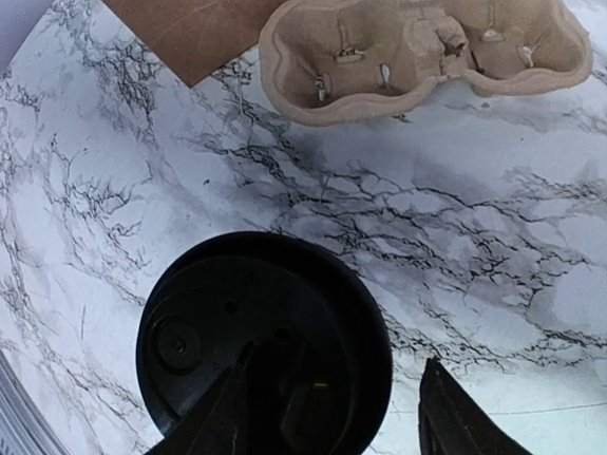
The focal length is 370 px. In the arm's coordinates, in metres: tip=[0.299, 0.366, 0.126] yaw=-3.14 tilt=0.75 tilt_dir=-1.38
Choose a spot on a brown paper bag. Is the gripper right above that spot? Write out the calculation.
Brown paper bag: at (197, 5)
Going straight down, the gripper lands at: (333, 383)
Offset right in the picture ≈ -0.097 m
Offset up in the picture ≈ 0.208 m
Picture right, in the arm's axes = (cos(yaw), sin(yaw)) = (cos(-3.14), sin(-3.14)) = (-1.000, -0.002)
Picture up, in the arm's axes = (-sin(yaw), cos(yaw)) = (0.002, -1.000)
Move = offset right × picture right + offset up × picture up = -0.097 × (-1.000, -0.002) + 0.208 × (0.002, -1.000) = (0.097, -0.208) m
Target = tip + move = (0.299, 0.366) + (0.097, -0.208) = (0.396, 0.158) m
Distance to move = √(0.097² + (-0.208)²) = 0.230 m
Lined up (within 0.02 m)? 0.230 ≥ 0.02, so no
